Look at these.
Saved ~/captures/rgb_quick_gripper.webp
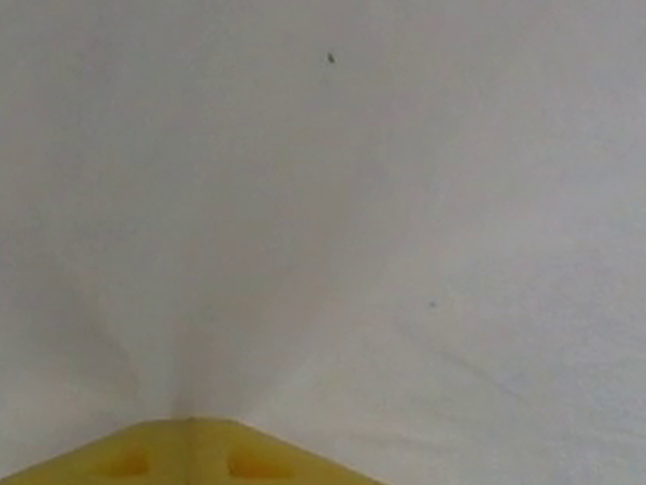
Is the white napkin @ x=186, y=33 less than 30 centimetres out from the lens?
yes
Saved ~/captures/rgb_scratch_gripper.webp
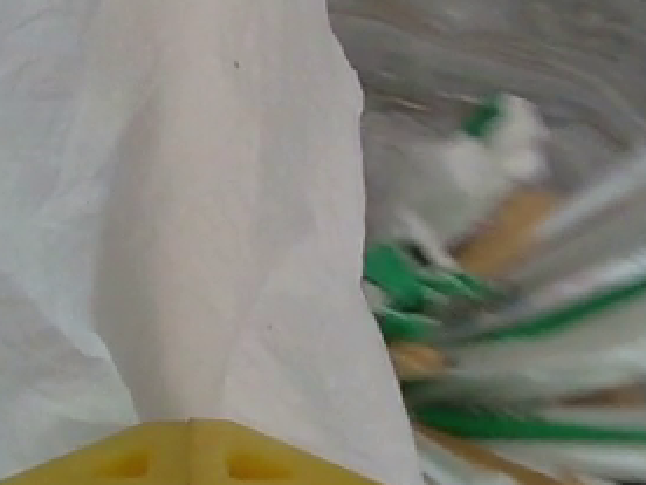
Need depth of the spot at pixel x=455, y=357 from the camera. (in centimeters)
34.0
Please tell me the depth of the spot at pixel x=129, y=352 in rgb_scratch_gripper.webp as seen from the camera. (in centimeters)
9.8
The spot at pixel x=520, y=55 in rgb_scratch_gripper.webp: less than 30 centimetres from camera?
no
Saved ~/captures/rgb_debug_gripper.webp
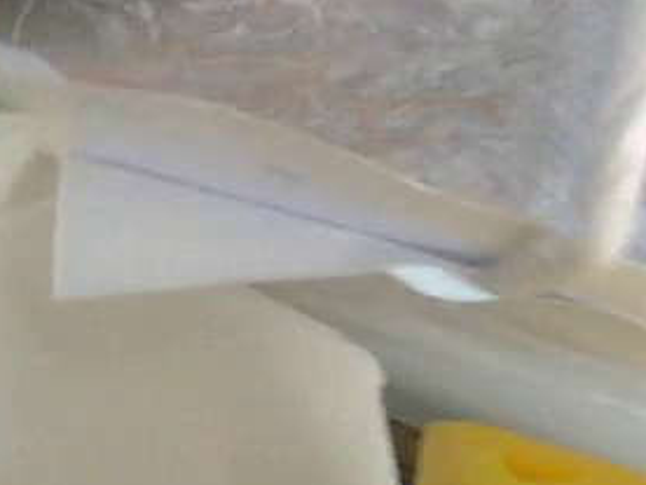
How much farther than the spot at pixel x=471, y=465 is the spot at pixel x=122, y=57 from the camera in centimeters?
24.1
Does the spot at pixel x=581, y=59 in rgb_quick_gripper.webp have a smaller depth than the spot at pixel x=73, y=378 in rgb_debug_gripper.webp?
no
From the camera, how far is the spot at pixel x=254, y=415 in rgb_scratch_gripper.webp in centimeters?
9.9
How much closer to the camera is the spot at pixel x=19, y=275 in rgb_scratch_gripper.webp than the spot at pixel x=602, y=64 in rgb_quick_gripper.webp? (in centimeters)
4.1
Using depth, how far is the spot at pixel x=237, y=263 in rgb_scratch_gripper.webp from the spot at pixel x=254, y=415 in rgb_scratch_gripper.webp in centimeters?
1.6
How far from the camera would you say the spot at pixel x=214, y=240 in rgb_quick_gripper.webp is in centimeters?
12.2
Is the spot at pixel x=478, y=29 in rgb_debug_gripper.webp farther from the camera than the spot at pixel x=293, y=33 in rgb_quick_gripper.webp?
yes
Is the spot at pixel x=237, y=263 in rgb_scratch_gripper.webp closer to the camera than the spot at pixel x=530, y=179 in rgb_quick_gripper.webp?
yes
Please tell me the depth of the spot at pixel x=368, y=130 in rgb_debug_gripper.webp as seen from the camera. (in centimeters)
35.5
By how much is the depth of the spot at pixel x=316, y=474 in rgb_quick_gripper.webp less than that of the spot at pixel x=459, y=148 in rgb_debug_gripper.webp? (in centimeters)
28.6
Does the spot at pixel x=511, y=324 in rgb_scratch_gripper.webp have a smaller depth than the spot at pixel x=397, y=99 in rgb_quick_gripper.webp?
no
